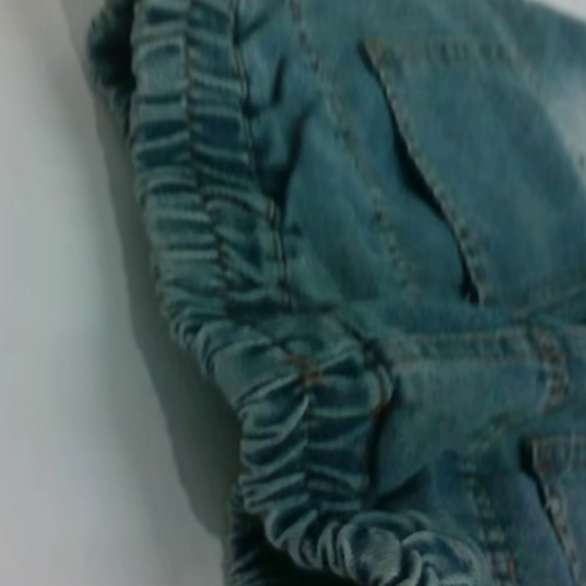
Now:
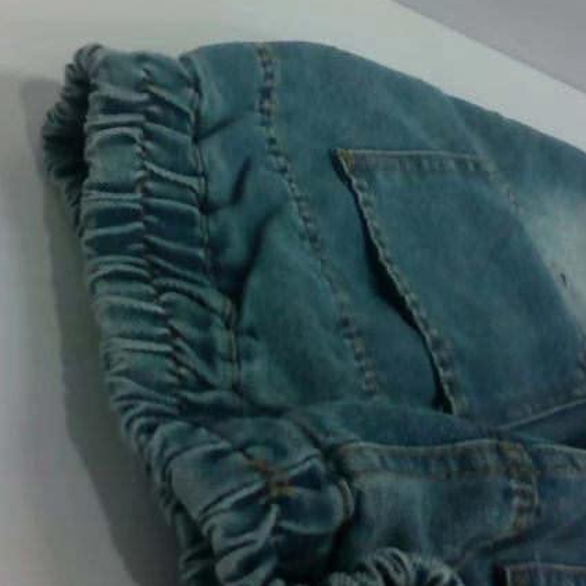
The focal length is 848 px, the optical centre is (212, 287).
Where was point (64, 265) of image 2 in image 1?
[115, 174]
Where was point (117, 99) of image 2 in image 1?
[161, 8]
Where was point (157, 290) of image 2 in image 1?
[203, 199]
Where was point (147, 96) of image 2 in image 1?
[189, 2]
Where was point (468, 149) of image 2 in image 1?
[491, 32]
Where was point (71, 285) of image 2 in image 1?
[123, 193]
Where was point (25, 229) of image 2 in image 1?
[76, 140]
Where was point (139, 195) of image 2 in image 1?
[184, 104]
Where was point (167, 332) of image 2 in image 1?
[213, 239]
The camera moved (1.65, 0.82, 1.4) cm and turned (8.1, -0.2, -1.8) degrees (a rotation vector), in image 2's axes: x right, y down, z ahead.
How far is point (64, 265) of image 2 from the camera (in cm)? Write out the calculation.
Match in image 1: (115, 174)
Lens distortion: small
With the camera's turn undone = (115, 174) rotated by (-8.1, 0.2, 1.8) degrees = (121, 292)
Parallax in x = 121 - 64 = 57 px
Pixels from centre = 121 - 212 = -91 px
Depth = (focal length * move right - pixels from centre * move ahead) / parallax = (848 * 1.65 - (-91) * 1.4) / 57 = (1399.2 - (-127.4)) / 57 = 1526.6 / 57 = 26.8 cm
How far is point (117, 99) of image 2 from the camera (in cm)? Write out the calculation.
Match in image 1: (161, 8)
Lens distortion: small
With the camera's turn undone = (161, 8) rotated by (-8.1, 0.2, 1.8) degrees = (172, 134)
Parallax in x = 172 - 117 = 55 px
Pixels from centre = 172 - 212 = -40 px
Depth = (focal length * move right - pixels from centre * move ahead) / parallax = (848 * 1.65 - (-40) * 1.4) / 55 = (1399.2 - (-56)) / 55 = 1455.2 / 55 = 26.5 cm
